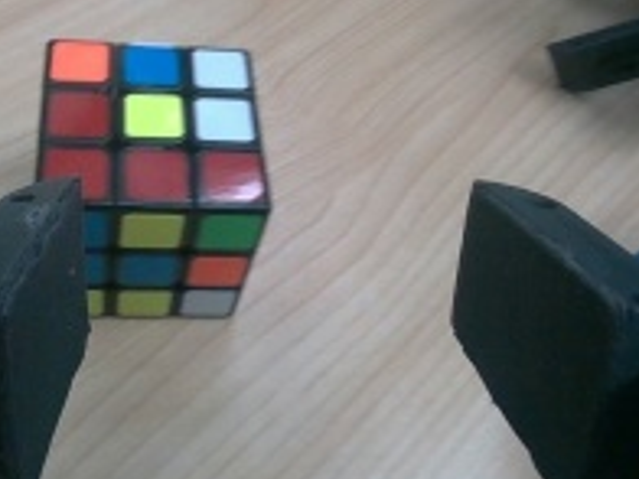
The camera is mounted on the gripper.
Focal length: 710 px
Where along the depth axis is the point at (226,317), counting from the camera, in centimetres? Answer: 21.2cm
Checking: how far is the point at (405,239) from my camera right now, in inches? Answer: 9.7in
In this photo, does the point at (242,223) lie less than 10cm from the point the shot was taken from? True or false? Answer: false
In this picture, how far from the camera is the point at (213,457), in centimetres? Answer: 18.9cm
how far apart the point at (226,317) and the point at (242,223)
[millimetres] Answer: 51mm
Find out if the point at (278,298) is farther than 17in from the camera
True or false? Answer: false
